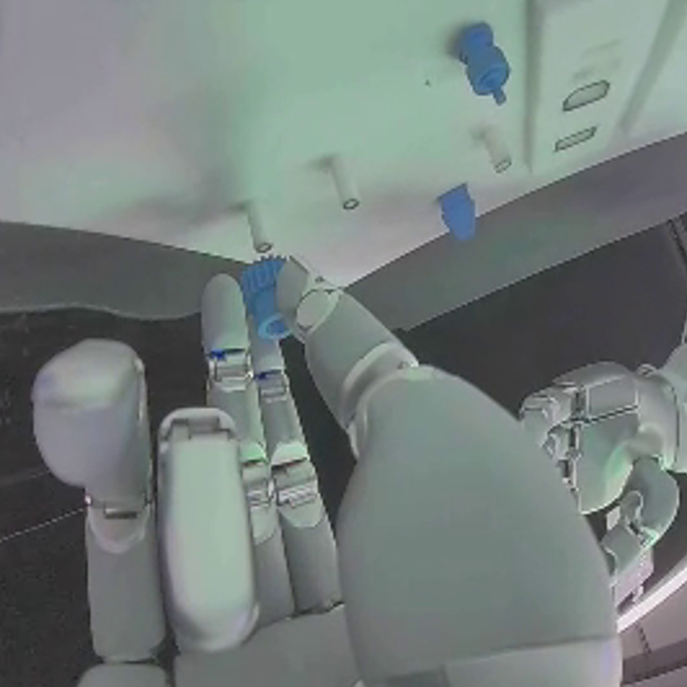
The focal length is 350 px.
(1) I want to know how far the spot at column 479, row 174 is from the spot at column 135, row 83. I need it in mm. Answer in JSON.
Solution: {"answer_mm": 182}
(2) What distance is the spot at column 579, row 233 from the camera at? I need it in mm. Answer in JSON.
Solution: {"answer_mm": 405}
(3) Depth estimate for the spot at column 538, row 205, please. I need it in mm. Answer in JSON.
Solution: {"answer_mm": 272}
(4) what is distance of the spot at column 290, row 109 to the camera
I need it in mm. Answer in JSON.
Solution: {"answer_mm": 112}
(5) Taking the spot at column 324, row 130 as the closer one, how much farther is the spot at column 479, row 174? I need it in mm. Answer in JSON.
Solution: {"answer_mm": 67}
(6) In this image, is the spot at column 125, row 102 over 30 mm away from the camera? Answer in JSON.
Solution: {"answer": true}
